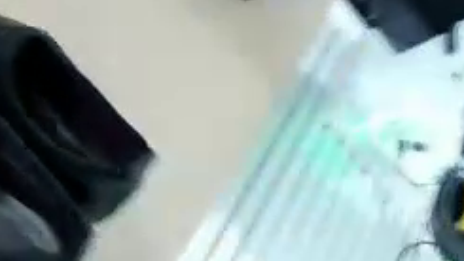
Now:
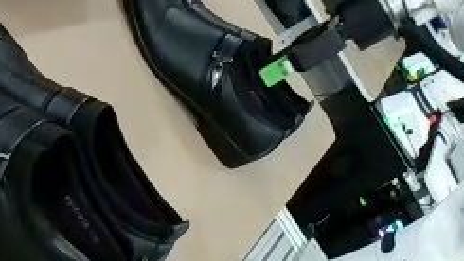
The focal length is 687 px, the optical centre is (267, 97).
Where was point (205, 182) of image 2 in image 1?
[220, 22]
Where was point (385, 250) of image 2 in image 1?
[448, 52]
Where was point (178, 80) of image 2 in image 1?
out of view
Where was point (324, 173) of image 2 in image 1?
out of view
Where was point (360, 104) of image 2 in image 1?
out of view
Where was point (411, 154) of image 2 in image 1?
out of view
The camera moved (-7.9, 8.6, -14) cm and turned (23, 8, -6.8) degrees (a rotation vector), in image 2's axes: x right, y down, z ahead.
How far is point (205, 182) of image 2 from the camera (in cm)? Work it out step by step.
Match in image 1: (220, 22)
Lens distortion: small
Without the rotation = (220, 22) rotated by (-23, -8, 6.8) degrees = (110, 294)
Shift in y = 294 - 182 = 112 px
Pixels from centre = 294 - 97 = 197 px
Depth = (focal length · move down - pixels from centre · move ahead) / shift = (687 · 8.6 - 197 · (-14)) / 112 = (5908.2 - (-2758)) / 112 = 8666.2 / 112 = 77.4 cm
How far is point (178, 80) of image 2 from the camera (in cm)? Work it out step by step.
Match in image 1: out of view, so can't triangulate
Estimated depth ≈ 78.6 cm
